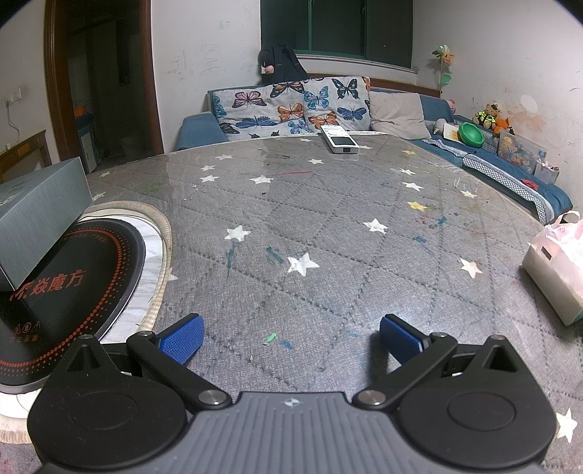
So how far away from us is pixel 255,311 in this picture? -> roughly 16.8cm
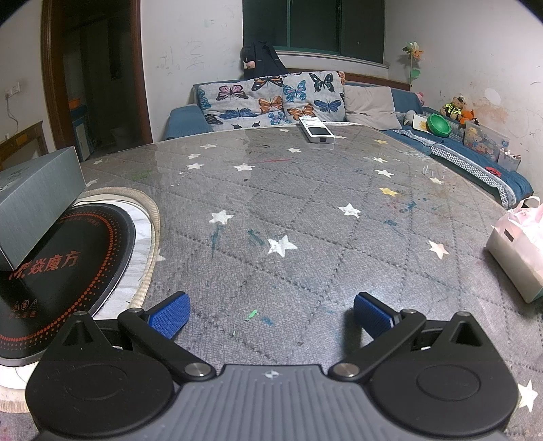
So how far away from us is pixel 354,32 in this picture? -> roughly 233.7cm
